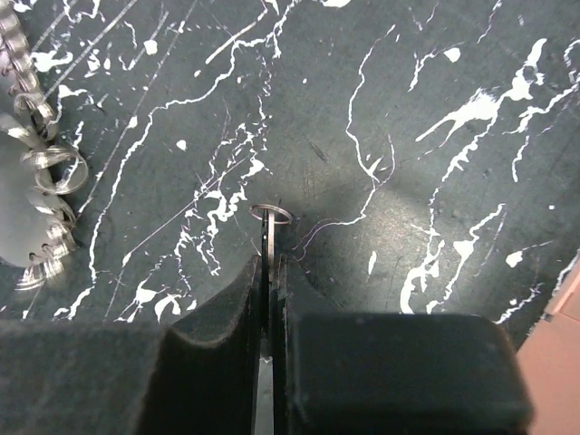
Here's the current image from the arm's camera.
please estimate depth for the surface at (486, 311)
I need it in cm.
15.2 centimetres.
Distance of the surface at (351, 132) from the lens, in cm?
15.6 centimetres.
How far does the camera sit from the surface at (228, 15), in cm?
16.2 centimetres.
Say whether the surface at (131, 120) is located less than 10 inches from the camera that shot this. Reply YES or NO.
YES.
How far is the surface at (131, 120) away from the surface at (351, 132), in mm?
103 millimetres.
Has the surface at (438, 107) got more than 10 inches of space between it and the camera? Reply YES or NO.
NO.
